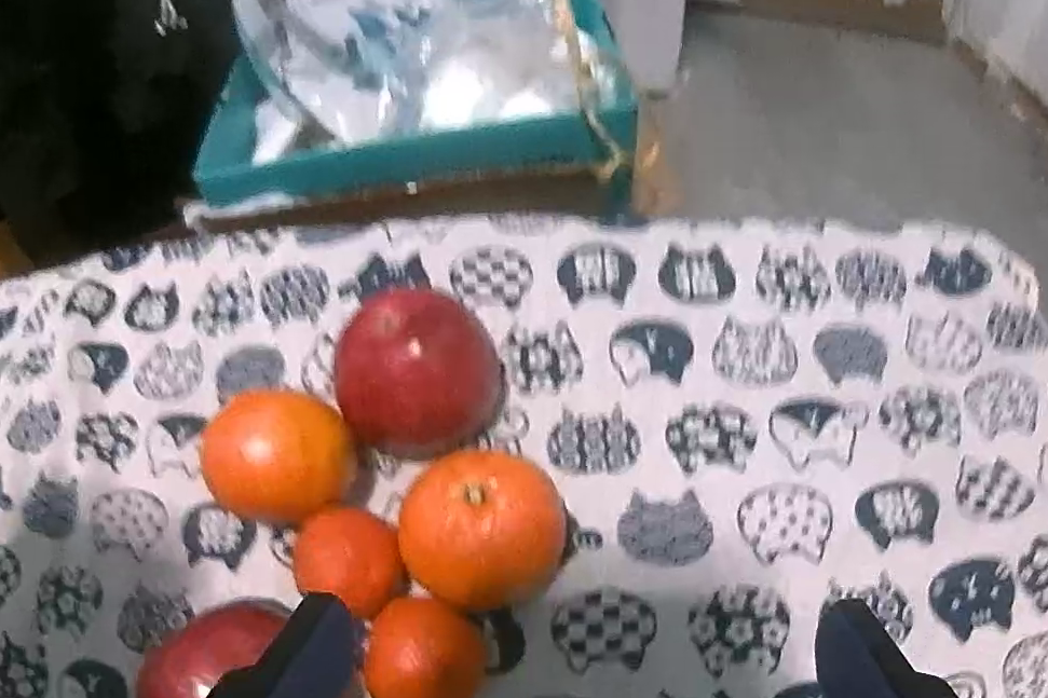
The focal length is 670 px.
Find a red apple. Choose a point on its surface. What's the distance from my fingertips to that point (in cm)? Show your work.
Where the fingertips would meet: pixel (587, 614), depth: about 12.9 cm
Red apple: pixel (416, 363), depth: about 24.9 cm
Ahead = object depth - fingertip depth = 24.9 - 12.9 = 12.0 cm
Right of the fingertips: about -6.4 cm
Down from the fingertips: about -6.2 cm
Distance = sqrt(ahead^2 + right^2 + down^2) = sqrt(12.0^2 + (-6.4)^2 + (-6.2)^2) = 14.9 cm
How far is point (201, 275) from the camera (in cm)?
33.0
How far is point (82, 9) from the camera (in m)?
0.407
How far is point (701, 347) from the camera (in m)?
0.317
